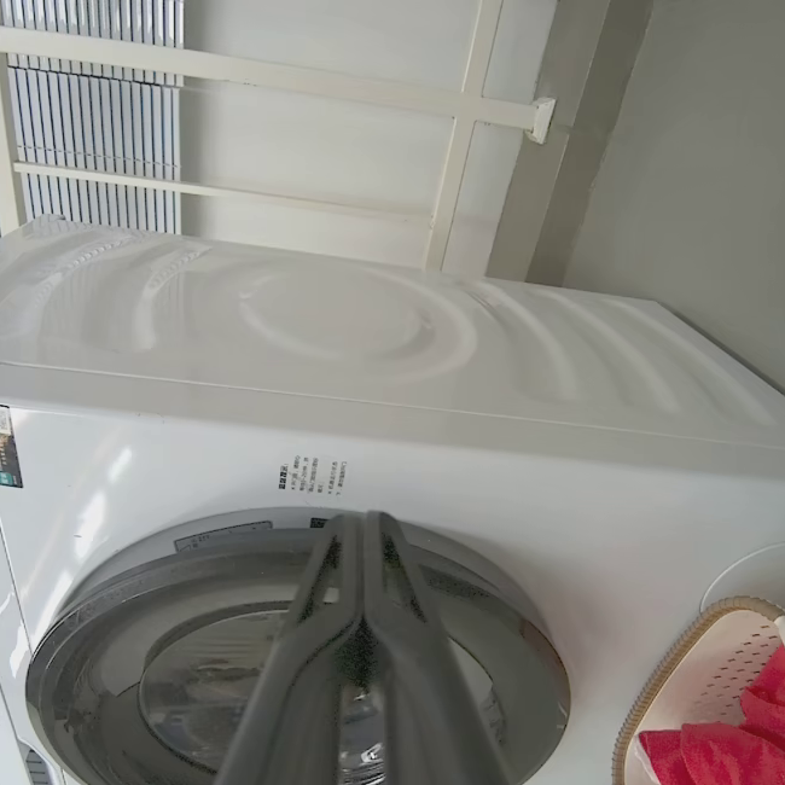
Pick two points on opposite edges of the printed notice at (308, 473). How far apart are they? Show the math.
Real size ≈ 5.0 cm
Endpoints: (278, 470), (348, 478)
Size in the image = √((348 − 278)² + (478 − 470)²) = 70 px
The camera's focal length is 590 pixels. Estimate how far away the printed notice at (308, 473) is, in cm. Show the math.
Distance from the camera = focal length × real size / size in the image = 590 × 5.0 / 70 = 42.1 cm
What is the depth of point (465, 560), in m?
0.444
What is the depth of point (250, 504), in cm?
43.5
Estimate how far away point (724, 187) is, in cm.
68.5
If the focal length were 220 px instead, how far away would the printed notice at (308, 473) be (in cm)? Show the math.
Distance from the camera = focal length × real size / size in the image = 220 × 5.0 / 70 = 15.7 cm
